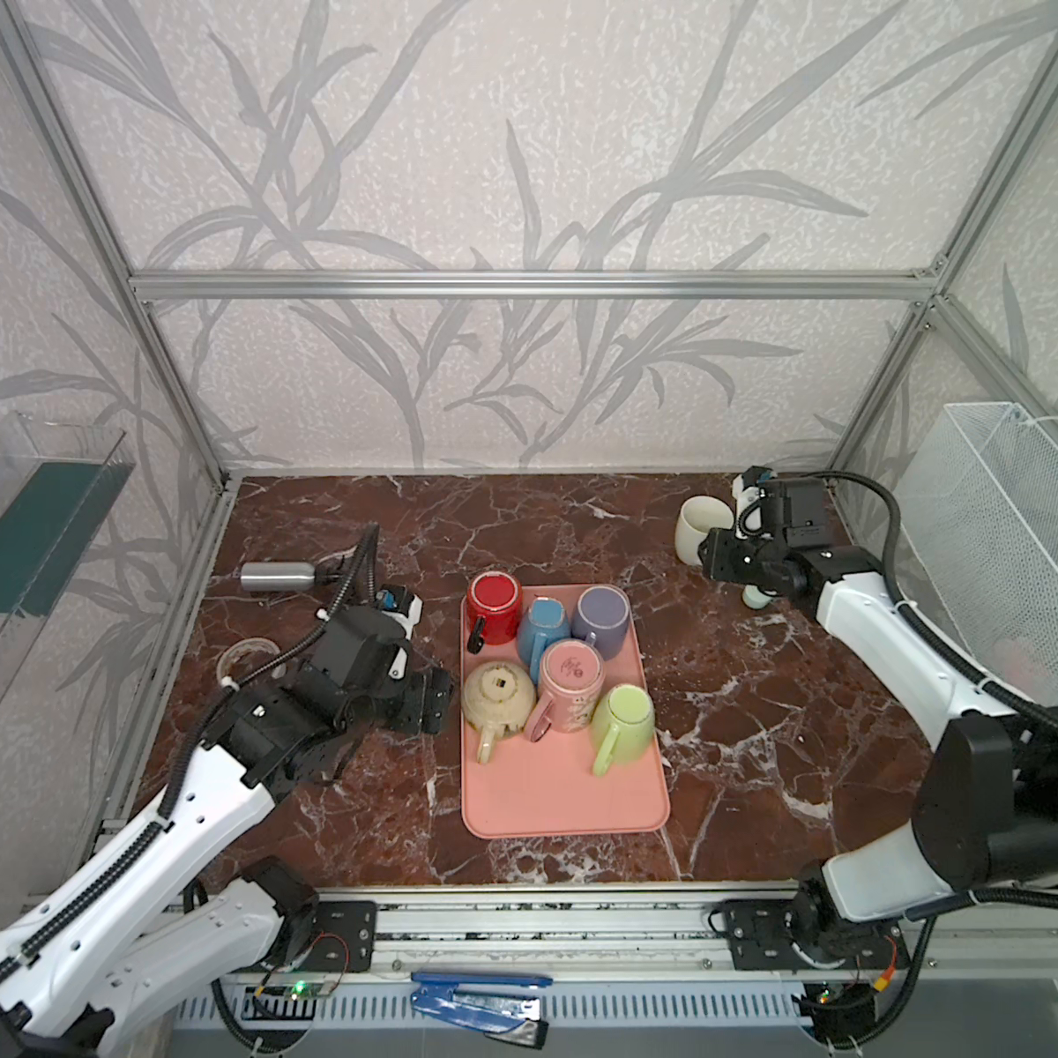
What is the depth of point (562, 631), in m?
0.920
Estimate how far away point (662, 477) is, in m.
1.244
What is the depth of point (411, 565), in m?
1.106
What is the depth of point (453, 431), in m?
1.215
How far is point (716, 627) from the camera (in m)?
1.032
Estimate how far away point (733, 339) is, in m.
1.073
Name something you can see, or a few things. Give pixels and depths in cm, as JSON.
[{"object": "pink plastic tray", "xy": [626, 667], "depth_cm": 98.2}, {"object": "pink mug", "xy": [571, 666], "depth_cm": 85.4}, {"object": "blue mug", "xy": [545, 619], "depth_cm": 91.0}, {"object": "red mug", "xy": [494, 595], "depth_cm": 96.1}, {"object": "purple mug", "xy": [602, 610], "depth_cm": 94.6}]
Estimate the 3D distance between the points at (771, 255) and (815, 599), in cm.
59.0
